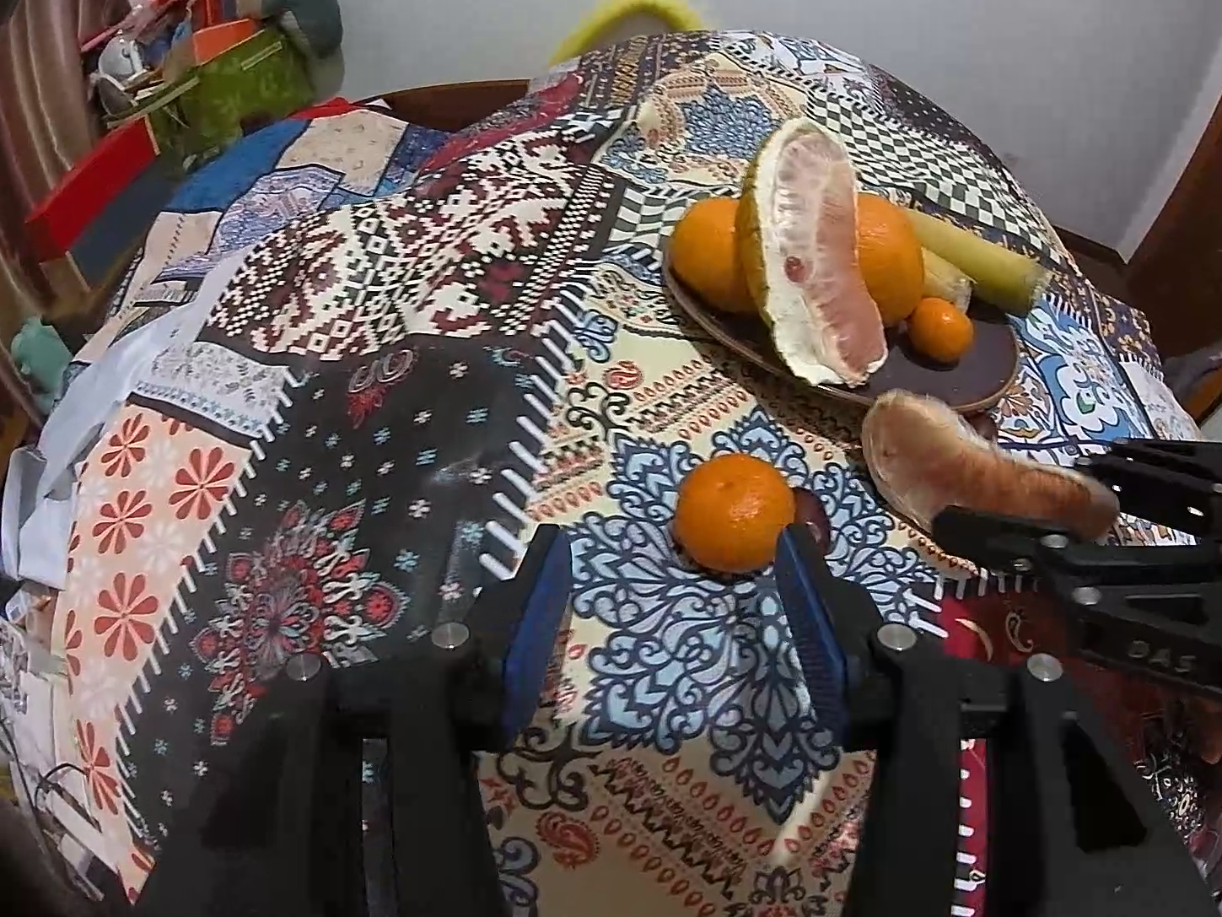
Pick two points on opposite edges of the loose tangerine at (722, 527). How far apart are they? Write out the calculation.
True size ≈ 3.8 cm
Opposite edges: (700, 568), (761, 460)
Apparent size = √((761 - 700)² + (568 - 460)²) = 124 px
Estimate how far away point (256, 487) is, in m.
0.168
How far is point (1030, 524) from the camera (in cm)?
13.1
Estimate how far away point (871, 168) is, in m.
0.392
